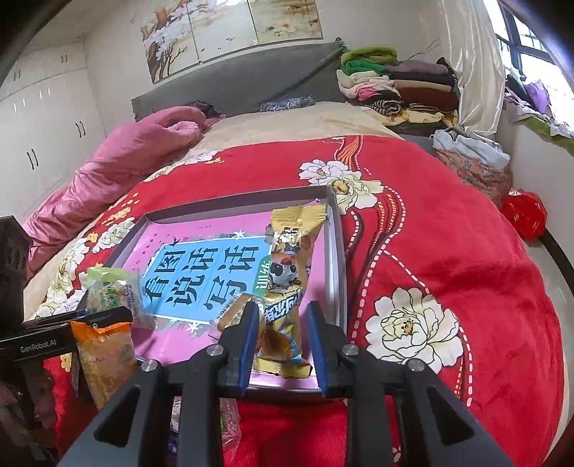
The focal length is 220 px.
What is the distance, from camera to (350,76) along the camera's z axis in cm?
119.8

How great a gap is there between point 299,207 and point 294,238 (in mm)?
27

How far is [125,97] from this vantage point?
1.547m

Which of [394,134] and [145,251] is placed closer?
[145,251]

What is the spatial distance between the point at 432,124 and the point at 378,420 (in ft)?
5.604

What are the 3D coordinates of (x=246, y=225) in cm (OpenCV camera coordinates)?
(-4.9, -3.3, 27.6)

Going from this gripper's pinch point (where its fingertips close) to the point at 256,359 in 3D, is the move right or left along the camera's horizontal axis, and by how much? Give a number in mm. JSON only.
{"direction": "left", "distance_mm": 21}

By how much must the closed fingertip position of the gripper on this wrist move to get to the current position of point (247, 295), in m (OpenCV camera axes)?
(-0.029, -0.003, 0.033)

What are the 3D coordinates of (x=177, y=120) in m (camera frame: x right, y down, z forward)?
(-0.613, -0.753, 0.993)

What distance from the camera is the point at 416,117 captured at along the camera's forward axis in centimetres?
109.7

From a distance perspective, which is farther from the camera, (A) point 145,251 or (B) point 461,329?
(A) point 145,251

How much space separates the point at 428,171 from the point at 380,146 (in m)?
0.176

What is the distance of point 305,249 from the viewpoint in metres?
0.134

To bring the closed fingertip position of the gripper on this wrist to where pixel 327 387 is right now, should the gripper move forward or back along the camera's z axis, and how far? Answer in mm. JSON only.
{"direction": "back", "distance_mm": 64}

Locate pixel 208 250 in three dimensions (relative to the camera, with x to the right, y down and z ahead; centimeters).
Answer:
(-9.1, -0.1, 25.3)

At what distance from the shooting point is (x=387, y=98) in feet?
3.627

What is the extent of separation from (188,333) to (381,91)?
5.455 feet

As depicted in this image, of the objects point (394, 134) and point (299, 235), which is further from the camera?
point (394, 134)

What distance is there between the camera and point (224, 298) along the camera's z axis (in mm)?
195

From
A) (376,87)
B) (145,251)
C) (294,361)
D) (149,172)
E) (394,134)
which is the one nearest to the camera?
(294,361)

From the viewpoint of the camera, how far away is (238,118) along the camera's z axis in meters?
1.423

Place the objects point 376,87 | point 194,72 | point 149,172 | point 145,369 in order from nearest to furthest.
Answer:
point 145,369
point 149,172
point 376,87
point 194,72

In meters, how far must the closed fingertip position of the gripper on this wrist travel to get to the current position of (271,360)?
0.037

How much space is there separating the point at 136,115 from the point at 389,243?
8.716 feet

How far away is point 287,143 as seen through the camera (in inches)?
21.38

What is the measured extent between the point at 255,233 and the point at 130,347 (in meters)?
0.184

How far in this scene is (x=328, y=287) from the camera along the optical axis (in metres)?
0.181
